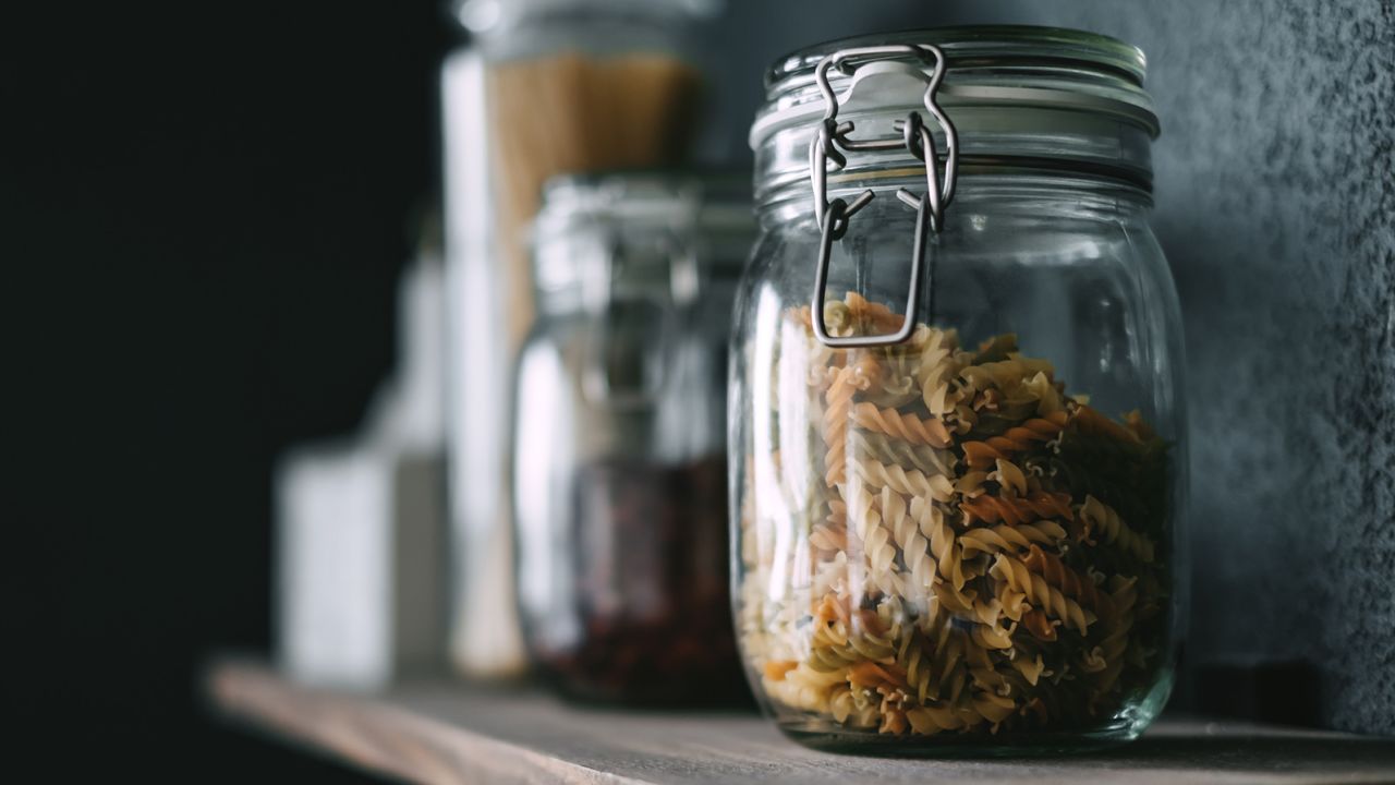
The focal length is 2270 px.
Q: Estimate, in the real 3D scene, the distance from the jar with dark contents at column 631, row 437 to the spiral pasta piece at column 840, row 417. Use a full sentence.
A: The distance from the jar with dark contents at column 631, row 437 to the spiral pasta piece at column 840, row 417 is 17.1 cm.
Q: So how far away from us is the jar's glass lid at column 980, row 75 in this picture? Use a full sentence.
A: The camera is separated from the jar's glass lid at column 980, row 75 by 54.8 cm.
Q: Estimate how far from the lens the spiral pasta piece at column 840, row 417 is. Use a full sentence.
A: Along the camera's viewing axis, the spiral pasta piece at column 840, row 417 is 54.2 cm out.
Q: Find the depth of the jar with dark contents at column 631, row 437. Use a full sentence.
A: The range from the camera to the jar with dark contents at column 631, row 437 is 70.4 cm.
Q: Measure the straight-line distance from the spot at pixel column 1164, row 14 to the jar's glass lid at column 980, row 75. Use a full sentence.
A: The straight-line distance between the spot at pixel column 1164, row 14 and the jar's glass lid at column 980, row 75 is 13.7 cm.
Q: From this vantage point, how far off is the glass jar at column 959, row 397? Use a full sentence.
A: The glass jar at column 959, row 397 is at a depth of 53.0 cm.
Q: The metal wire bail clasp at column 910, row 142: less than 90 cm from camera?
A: yep
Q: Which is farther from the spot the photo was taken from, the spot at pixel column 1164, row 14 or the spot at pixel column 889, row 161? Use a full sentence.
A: As for the spot at pixel column 1164, row 14 and the spot at pixel column 889, row 161, the farther away is the spot at pixel column 1164, row 14.
